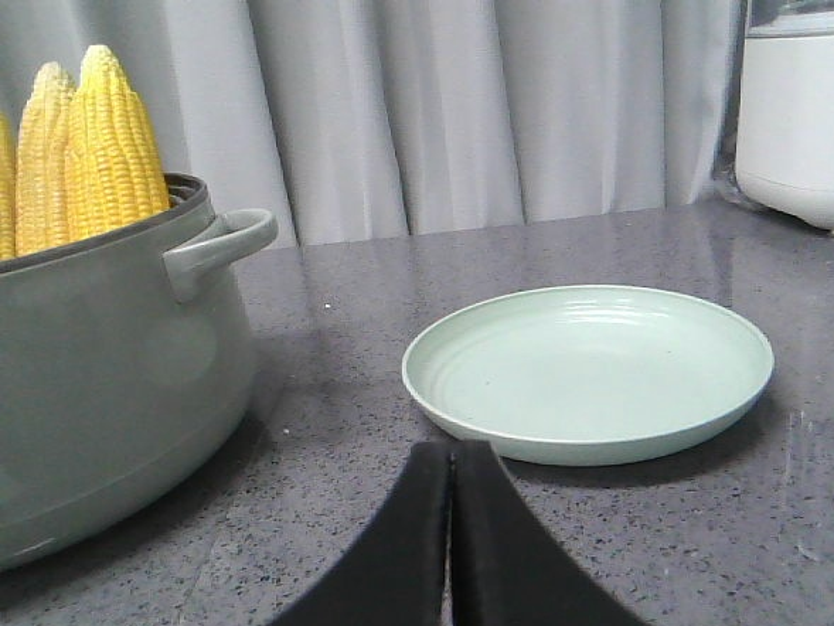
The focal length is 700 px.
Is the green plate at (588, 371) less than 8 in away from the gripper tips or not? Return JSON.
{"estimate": false}
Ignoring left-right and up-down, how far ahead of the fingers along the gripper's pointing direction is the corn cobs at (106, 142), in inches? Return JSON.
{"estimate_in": 11.2}
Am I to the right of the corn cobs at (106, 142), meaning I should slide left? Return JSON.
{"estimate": true}
